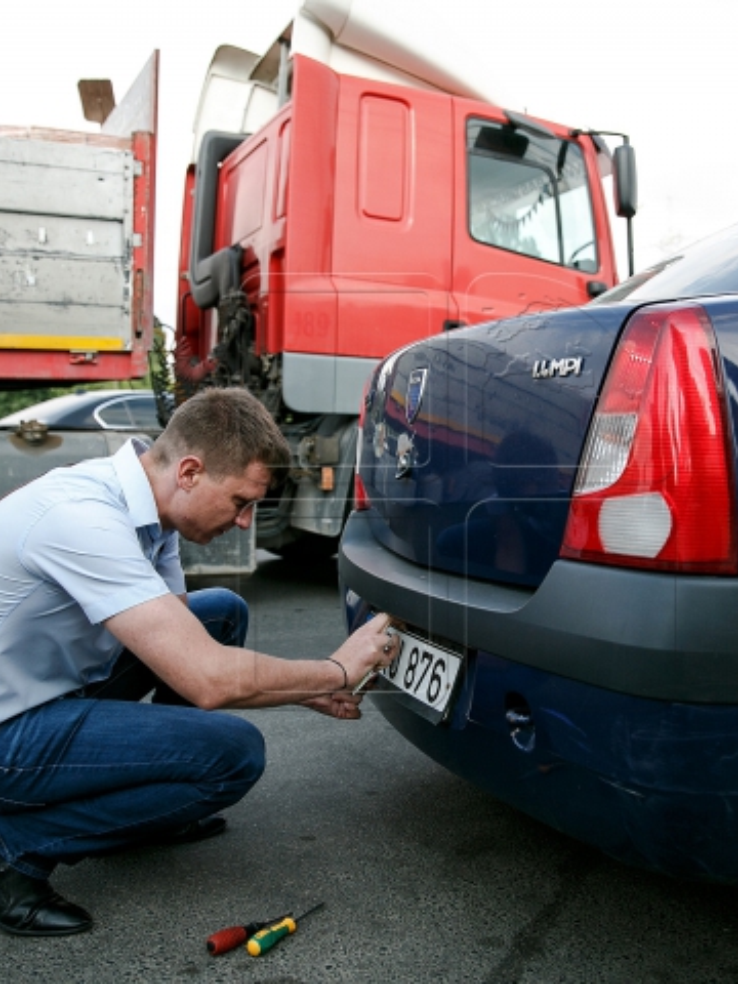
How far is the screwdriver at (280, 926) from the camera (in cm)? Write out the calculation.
Opposite edges: (248, 955), (321, 902)
Real size across the line of sight ≈ 17.6 cm
Apparent size = √((321 - 248)² + (955 - 902)²) = 90 px
Focal length ≈ 980 px
Depth = focal length · real size / apparent size = 980 · 17.6 / 90 = 191.6 cm
